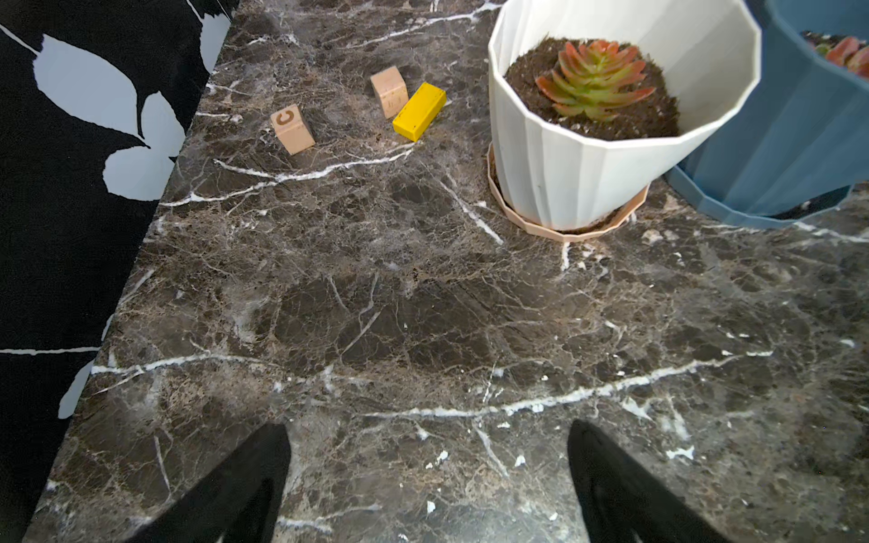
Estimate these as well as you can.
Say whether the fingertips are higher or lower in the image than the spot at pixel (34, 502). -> Higher.
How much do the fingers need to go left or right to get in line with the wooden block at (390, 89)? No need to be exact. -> Left by 4 cm.
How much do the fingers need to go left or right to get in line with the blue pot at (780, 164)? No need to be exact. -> Right by 22 cm.
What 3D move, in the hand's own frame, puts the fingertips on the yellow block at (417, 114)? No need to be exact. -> Left by 1 cm, up by 7 cm, forward by 28 cm.
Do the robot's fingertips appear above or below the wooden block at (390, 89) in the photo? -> Below.
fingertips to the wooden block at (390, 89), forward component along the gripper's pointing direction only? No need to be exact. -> 28 cm.
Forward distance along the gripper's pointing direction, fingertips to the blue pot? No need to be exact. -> 14 cm.
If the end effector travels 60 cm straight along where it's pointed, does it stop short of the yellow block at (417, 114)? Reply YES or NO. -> NO.
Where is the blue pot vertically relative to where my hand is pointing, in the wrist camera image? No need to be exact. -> Up by 5 cm.
